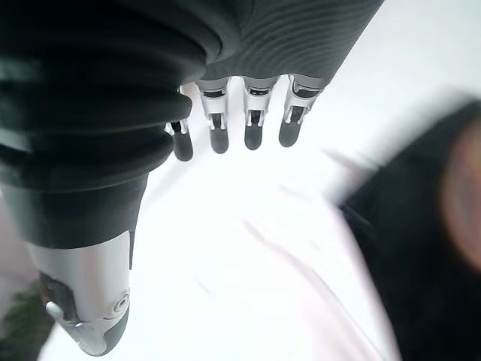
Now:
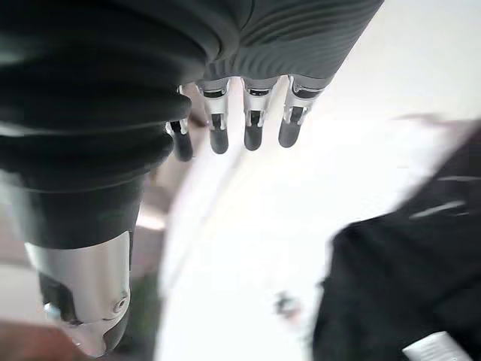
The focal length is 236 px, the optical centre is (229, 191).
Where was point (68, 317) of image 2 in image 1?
on the gripper
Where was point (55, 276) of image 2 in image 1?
on the gripper
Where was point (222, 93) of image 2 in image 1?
on the gripper
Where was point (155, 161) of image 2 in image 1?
on the gripper
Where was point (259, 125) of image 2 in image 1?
on the gripper
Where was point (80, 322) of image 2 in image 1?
on the gripper
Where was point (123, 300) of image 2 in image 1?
on the gripper
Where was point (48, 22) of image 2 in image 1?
on the gripper
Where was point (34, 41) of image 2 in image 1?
on the gripper
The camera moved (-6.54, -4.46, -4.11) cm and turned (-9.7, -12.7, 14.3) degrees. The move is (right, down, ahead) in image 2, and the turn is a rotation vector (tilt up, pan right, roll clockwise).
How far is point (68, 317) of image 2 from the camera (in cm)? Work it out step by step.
Same point in image 1: it moves with the camera, so can't triangulate
Depth by eye: about 7.0 cm
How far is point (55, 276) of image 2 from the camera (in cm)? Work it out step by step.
Same point in image 1: it moves with the camera, so can't triangulate
Depth by eye: about 6.3 cm
